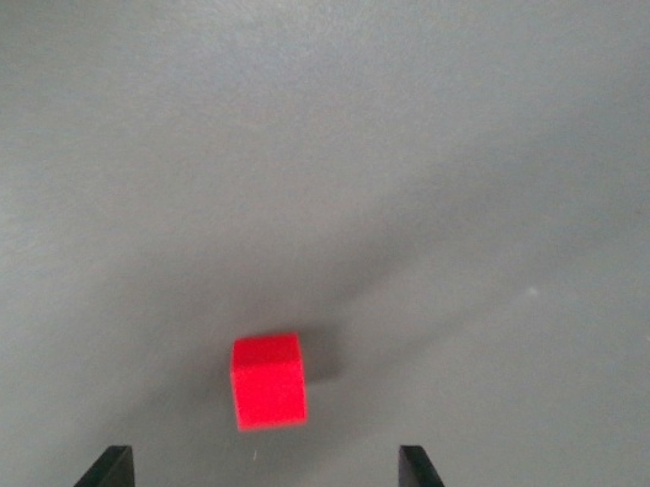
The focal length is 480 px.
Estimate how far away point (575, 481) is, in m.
0.304
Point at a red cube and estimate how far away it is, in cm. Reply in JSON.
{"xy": [266, 372], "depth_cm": 22.0}
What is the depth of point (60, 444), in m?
0.269
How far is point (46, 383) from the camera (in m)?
0.256
